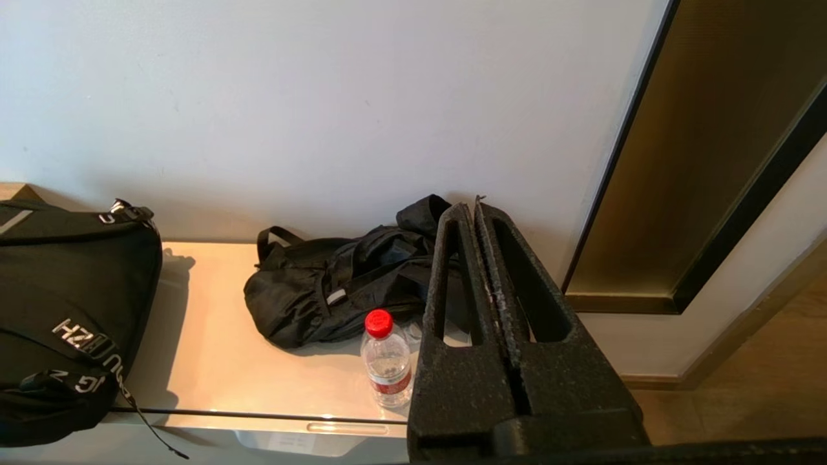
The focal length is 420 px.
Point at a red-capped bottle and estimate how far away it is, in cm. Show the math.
Location: (386, 351)
Opposite edges: (365, 365), (410, 350)
Span in the image = √((410 − 365)² + (365 − 350)²) = 47 px
True span ≈ 6.1 cm
Depth = focal length × true span / span in the image = 420 × 6.1 / 47 = 54.5 cm
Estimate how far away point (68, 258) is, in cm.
61.5
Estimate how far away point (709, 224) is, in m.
0.815
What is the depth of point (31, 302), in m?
0.543
